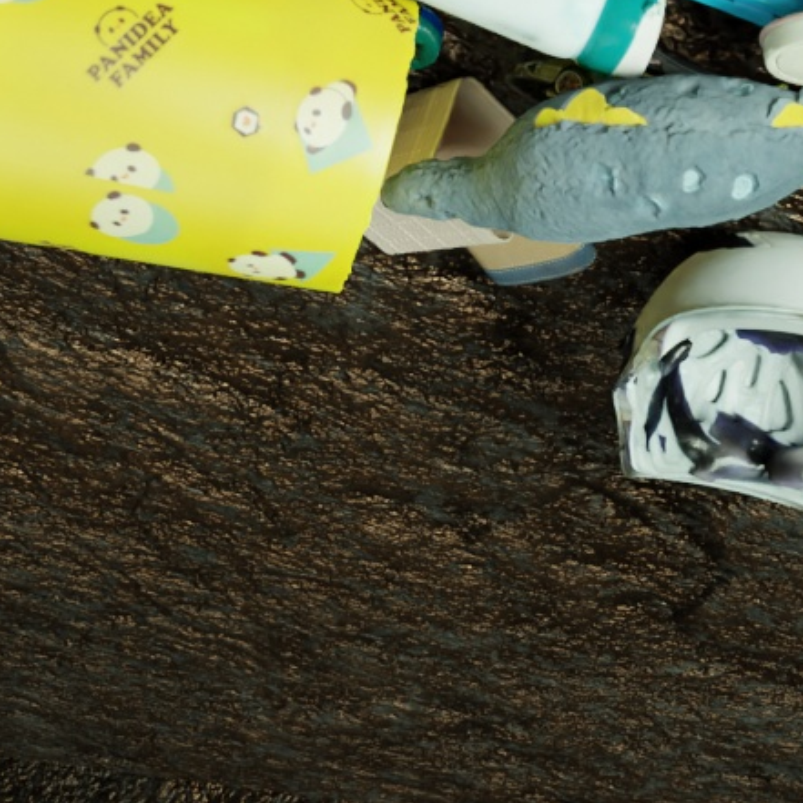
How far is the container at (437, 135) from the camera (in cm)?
114.5
